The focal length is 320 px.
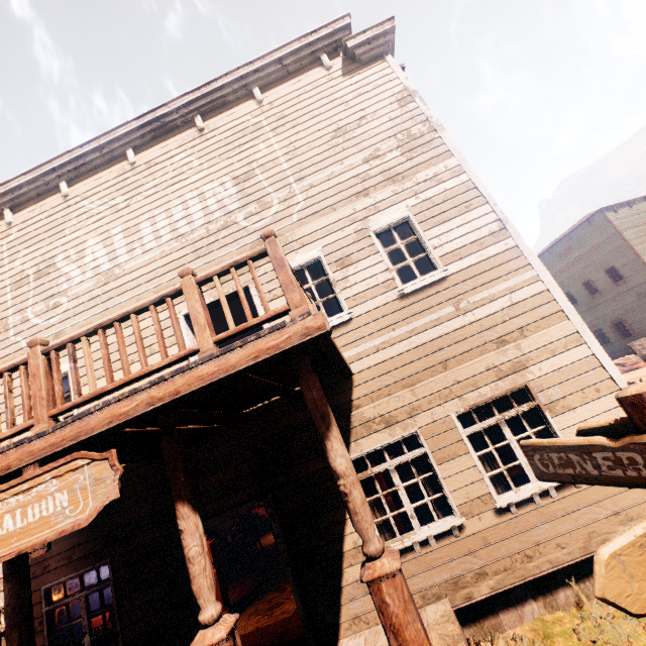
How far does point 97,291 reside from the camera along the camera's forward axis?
753 cm

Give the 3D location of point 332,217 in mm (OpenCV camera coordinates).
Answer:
(207, -2282, 6988)

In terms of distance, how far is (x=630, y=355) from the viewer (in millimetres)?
23078

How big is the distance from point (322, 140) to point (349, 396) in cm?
591

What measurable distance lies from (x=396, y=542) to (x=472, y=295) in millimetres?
4426

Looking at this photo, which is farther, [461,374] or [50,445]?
[461,374]

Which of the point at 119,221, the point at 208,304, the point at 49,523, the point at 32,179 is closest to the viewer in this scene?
the point at 49,523

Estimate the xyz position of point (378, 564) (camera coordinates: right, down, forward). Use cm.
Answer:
(48, 209, 280)

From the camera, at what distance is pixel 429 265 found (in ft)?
37.3

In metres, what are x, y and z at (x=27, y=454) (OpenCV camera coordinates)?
(-2.80, 1.25, 3.07)

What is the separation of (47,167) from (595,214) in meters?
32.7

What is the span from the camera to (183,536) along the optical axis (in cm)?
316

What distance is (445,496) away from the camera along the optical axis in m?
5.27

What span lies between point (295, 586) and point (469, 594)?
2641mm

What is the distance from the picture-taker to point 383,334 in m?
6.12

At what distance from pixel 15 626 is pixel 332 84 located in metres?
10.7

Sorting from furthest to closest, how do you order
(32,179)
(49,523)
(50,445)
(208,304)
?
(32,179)
(208,304)
(50,445)
(49,523)

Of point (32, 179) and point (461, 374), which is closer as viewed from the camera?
point (461, 374)

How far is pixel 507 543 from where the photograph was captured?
16.2 feet

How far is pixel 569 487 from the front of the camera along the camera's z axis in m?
4.99

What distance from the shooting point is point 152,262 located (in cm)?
749

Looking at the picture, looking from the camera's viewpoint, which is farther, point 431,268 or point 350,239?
point 431,268

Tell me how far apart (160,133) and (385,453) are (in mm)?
9473
